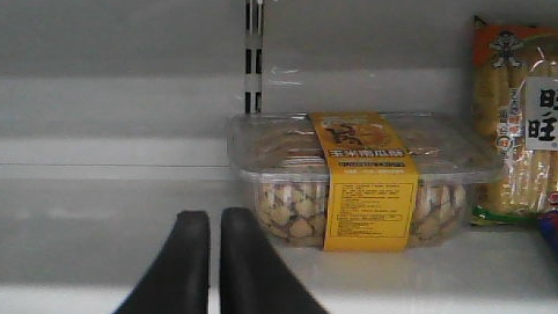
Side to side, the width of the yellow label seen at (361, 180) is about 0.072 m.
